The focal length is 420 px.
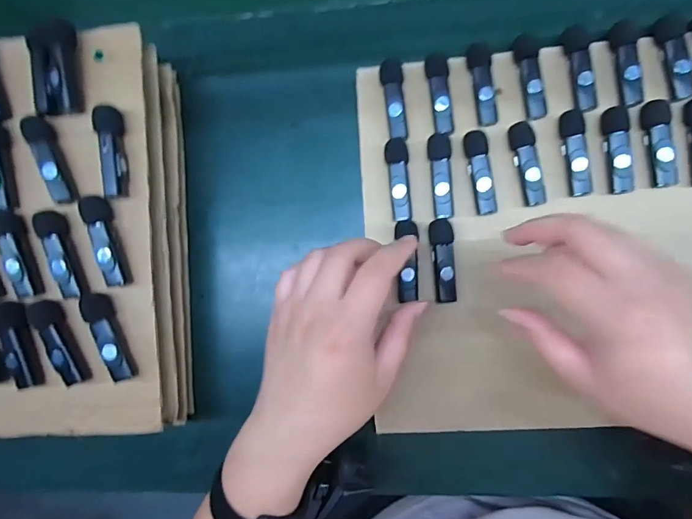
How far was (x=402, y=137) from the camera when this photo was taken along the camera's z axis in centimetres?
33.4

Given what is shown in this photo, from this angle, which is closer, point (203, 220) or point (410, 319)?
point (410, 319)

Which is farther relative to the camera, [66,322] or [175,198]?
[175,198]

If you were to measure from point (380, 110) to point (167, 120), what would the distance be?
172 millimetres

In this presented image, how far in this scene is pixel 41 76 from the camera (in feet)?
0.957

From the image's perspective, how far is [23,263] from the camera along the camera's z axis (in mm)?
298

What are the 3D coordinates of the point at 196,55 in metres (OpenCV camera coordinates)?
(-0.130, -0.178, 0.362)

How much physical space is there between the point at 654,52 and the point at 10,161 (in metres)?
0.496

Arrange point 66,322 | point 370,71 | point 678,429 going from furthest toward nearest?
point 370,71
point 66,322
point 678,429

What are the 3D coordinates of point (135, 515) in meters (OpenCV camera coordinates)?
(-0.519, 0.628, 1.022)

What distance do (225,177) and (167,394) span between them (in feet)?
0.595

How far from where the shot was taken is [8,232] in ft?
0.968

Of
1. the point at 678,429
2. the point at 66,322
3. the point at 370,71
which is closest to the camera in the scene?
the point at 678,429

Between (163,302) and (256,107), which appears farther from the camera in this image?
(256,107)

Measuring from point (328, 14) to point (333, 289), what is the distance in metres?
0.262

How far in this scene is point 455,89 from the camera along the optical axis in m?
0.331

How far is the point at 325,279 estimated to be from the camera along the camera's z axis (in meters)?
0.249

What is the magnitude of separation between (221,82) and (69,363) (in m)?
0.251

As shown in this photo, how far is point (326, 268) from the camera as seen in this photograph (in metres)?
0.253

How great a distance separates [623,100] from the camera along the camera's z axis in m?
0.318

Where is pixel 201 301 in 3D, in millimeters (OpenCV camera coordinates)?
(-126, 37, 363)

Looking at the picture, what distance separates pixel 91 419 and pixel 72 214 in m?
0.150

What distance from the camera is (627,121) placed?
31.1 centimetres
